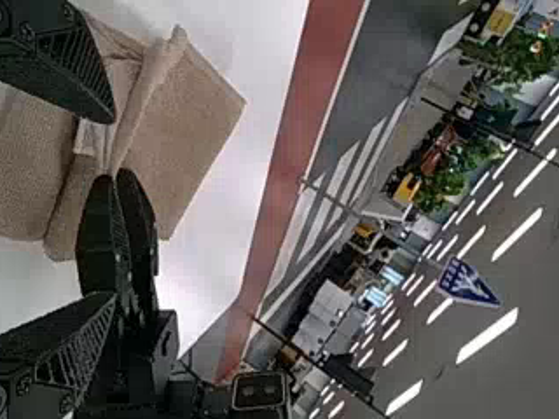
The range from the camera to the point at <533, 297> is 4.55 m.
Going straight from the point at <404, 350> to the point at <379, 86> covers 5.72 m.
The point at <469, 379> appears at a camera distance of 4.74 m.
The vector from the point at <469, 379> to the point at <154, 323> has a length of 5.43 m.
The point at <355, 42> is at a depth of 3.03 m.
